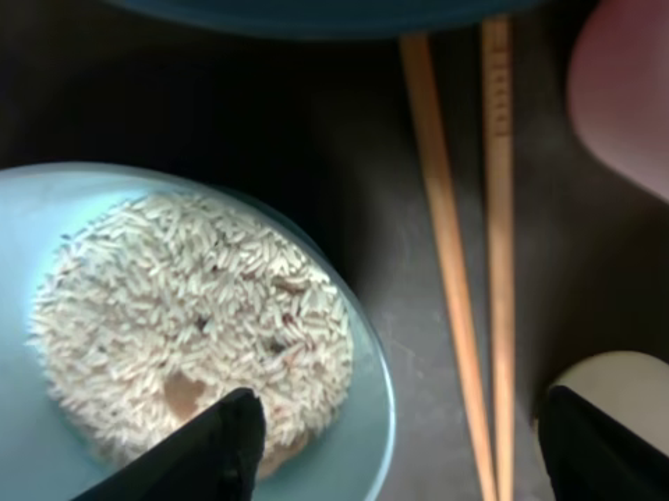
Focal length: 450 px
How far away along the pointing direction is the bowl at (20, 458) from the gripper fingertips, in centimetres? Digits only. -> 1.4
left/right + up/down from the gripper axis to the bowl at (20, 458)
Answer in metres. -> left by 0.102 / down by 0.032
